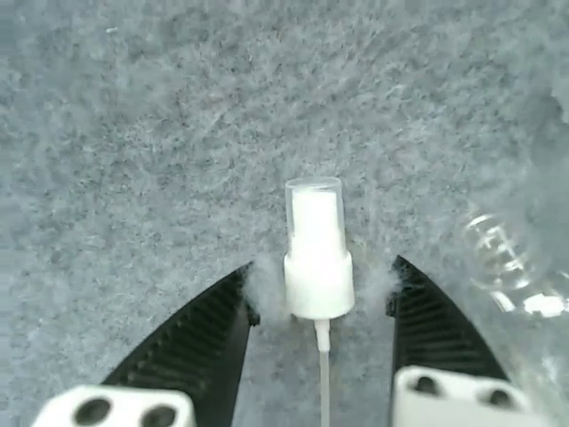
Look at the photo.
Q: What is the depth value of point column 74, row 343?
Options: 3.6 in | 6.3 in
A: 6.3 in
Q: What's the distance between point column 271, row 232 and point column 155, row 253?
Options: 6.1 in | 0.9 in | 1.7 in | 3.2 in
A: 1.7 in
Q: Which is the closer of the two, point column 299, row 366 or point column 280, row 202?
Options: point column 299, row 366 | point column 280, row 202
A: point column 280, row 202
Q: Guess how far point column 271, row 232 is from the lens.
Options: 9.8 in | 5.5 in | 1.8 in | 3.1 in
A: 5.5 in
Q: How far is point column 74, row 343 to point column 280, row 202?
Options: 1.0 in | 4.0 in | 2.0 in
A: 4.0 in
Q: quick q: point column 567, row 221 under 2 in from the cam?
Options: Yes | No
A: No
